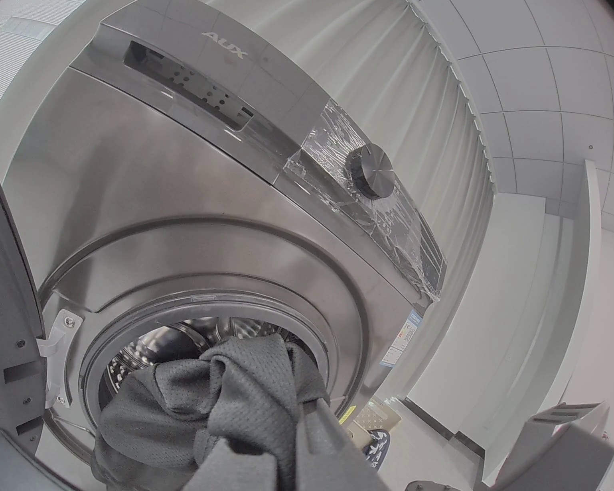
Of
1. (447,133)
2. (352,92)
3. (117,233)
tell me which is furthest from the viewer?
(447,133)

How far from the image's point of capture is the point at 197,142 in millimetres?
132

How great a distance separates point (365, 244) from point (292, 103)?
0.525 feet

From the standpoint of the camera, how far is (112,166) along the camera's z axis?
0.103 meters

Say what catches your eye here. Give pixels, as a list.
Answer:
- ceiling (537, 33)

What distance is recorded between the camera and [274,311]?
0.196 meters

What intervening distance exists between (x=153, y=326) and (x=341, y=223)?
7.87 inches

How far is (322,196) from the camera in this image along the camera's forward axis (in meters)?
0.191

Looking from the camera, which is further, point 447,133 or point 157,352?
point 447,133

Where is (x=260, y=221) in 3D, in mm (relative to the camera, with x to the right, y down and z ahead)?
(-38, -21, 169)

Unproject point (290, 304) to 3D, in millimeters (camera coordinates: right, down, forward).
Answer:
(-17, 62, 212)

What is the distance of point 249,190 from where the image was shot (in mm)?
159

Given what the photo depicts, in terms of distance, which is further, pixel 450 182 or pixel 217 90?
pixel 450 182

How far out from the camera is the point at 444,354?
180.0 cm

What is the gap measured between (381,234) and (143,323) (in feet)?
0.841

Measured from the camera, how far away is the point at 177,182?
0.428 feet

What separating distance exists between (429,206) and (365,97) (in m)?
0.769

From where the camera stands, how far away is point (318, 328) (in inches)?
9.23
